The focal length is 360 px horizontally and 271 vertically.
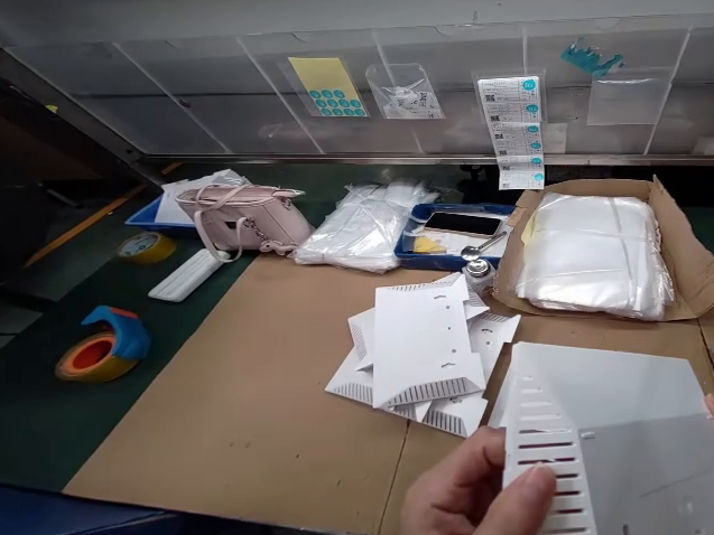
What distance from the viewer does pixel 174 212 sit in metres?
1.118

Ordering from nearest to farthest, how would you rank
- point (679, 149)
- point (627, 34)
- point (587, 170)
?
point (627, 34)
point (679, 149)
point (587, 170)

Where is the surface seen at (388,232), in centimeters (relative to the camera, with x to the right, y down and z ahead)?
(5.8, -9.3, 76.2)

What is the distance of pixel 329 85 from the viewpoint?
606 mm

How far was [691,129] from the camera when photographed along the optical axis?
408mm

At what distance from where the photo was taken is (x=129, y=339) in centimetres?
91.3

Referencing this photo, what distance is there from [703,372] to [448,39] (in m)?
0.760

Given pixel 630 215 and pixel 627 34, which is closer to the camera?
pixel 627 34

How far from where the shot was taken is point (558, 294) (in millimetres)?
541

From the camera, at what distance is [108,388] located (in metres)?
0.881

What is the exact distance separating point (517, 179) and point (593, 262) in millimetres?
270

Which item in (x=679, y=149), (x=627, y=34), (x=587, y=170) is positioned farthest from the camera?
(x=587, y=170)

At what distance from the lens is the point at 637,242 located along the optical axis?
20.35 inches

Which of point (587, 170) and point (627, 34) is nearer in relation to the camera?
point (627, 34)

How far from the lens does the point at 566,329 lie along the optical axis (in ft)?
1.838

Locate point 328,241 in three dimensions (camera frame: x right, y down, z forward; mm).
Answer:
(-57, -75, 848)

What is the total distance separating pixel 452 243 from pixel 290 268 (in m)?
0.362

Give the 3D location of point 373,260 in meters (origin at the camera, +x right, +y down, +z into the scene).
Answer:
(0.032, -0.018, 0.768)

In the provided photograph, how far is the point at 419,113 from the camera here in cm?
58.1

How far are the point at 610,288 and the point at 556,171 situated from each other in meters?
0.497

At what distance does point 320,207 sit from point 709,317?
935mm

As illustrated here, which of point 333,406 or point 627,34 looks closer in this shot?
point 627,34

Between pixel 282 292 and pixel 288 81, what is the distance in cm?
52.5
